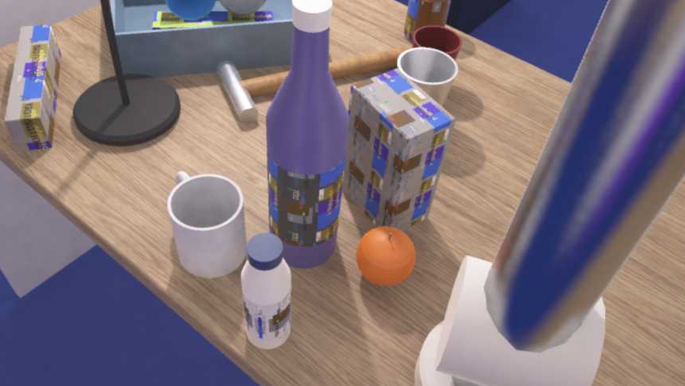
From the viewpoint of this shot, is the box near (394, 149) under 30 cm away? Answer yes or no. no
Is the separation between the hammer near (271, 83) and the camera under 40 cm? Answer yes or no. no
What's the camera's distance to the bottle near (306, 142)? 50.6 cm
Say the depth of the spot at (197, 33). 81.1 cm
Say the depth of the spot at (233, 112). 80.9 cm
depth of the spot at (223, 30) 81.8 cm
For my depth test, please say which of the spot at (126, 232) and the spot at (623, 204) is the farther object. the spot at (126, 232)
